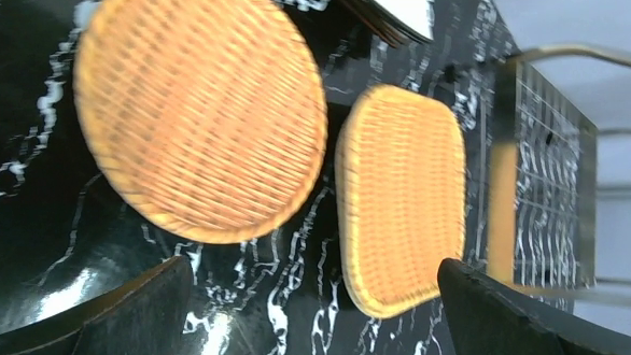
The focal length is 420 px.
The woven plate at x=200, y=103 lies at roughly 275 millimeters from the camera.
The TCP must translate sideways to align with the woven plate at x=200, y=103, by 80 millimeters to the left.
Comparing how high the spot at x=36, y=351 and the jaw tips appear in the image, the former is lower.
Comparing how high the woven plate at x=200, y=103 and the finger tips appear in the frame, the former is higher.
